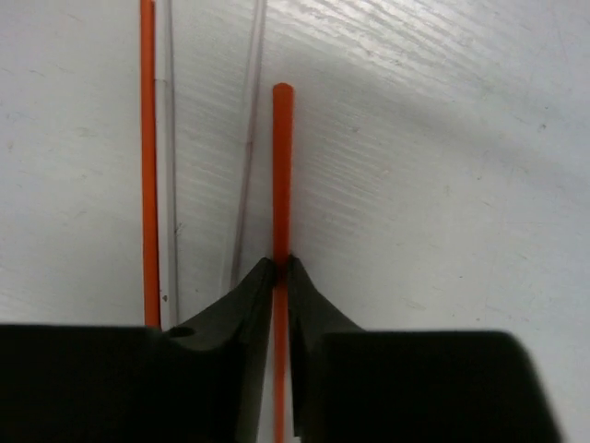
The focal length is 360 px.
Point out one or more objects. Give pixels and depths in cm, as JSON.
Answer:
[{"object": "red chopstick", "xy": [281, 166], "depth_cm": 13.3}]

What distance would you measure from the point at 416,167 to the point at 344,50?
4.8cm

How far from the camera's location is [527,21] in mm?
113

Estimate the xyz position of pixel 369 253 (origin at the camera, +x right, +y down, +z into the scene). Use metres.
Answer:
(0.030, 0.011, 0.146)

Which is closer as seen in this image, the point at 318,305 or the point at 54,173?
the point at 318,305

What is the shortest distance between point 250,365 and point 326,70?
0.309ft

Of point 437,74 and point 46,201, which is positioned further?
point 46,201

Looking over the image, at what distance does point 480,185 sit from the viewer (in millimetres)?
134

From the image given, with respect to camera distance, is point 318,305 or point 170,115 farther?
point 170,115

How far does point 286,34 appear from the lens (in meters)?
0.116

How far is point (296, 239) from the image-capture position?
14.5 centimetres

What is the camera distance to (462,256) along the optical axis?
0.478 feet

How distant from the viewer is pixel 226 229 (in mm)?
144

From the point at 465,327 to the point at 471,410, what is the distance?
0.480ft

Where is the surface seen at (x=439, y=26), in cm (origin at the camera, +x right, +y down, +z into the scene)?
(4.6, -6.4, 11.4)

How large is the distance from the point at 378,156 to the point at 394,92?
0.072ft

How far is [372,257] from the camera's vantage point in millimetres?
147

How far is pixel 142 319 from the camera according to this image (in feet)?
0.532
